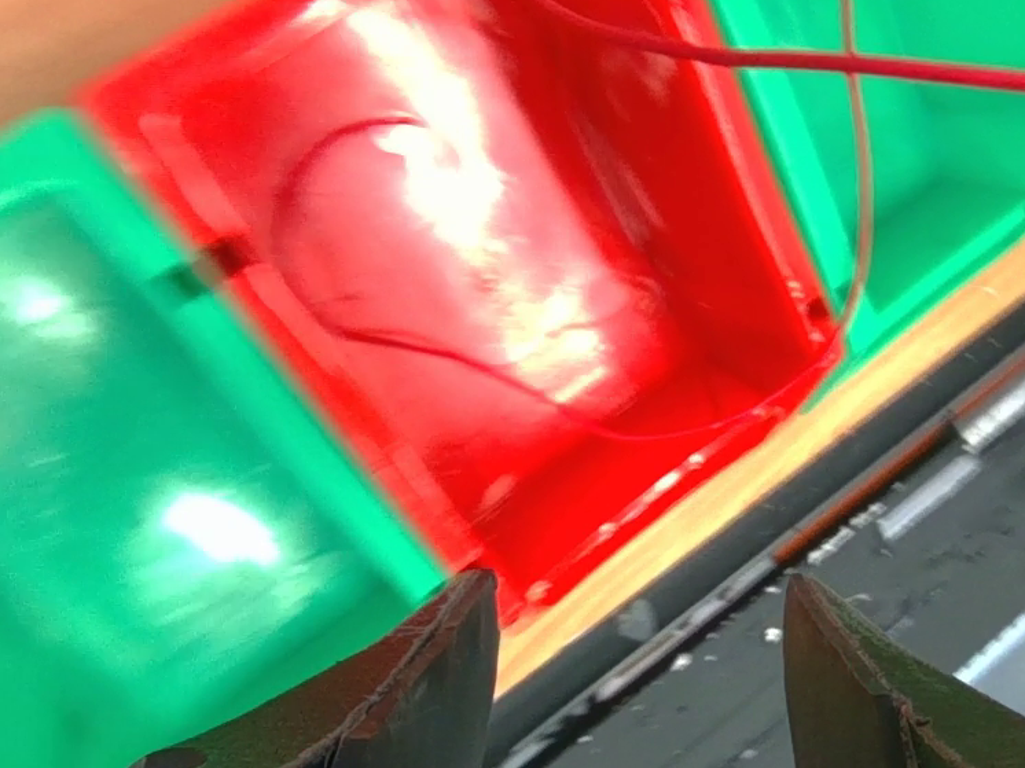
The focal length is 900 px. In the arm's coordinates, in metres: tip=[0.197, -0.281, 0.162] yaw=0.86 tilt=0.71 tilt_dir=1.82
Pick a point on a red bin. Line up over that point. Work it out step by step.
Red bin: pixel (476, 247)
Spot straight below the gripper: (429, 407)
Error right in the picture ≈ 0.016 m
Error up in the picture ≈ 0.047 m
Picture right, in the arm's axes = (cos(yaw), sin(yaw)) = (cos(0.86), sin(0.86)) = (0.652, 0.758)
Picture up, in the arm's axes = (-sin(yaw), cos(yaw)) = (-0.758, 0.652)
Move = error right × picture right + error up × picture up = 0.016 × (0.652, 0.758) + 0.047 × (-0.758, 0.652) = (-0.025, 0.043) m
Goal = tip + move = (0.197, -0.281) + (-0.025, 0.043) = (0.172, -0.238) m
Length of the move = √((-0.025)² + 0.043²) = 0.050 m
Lined up already (within 0.02 m)? 0.050 ≥ 0.02, so no
